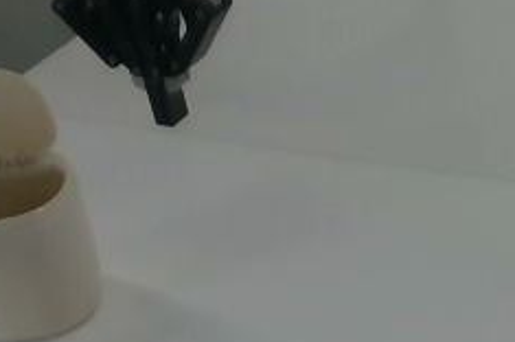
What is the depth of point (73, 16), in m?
0.872
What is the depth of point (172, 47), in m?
0.876
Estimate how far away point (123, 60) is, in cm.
87.9
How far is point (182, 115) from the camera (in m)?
0.889
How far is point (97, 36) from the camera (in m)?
0.872
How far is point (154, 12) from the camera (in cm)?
84.0
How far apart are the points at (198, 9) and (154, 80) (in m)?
0.074
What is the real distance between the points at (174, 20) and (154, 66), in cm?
3.3
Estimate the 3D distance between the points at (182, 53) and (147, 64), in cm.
3.8
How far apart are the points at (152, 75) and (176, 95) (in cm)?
2.1
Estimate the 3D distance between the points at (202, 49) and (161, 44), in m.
0.027
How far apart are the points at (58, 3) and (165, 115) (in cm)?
10.0
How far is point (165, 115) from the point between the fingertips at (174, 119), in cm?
1.5
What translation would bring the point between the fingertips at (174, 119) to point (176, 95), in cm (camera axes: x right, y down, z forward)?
0.5, -1.4, -2.3
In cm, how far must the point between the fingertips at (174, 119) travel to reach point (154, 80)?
3.7
